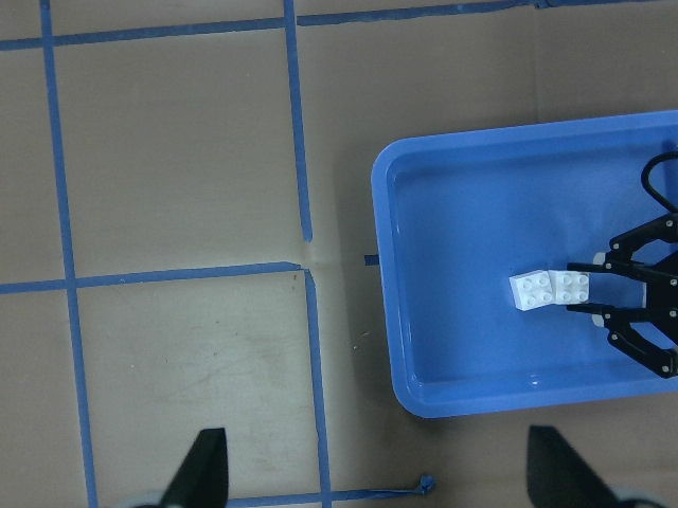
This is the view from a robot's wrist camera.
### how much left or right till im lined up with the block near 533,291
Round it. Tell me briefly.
0.17 m right.

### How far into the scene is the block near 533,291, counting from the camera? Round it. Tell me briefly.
Depth: 0.47 m.

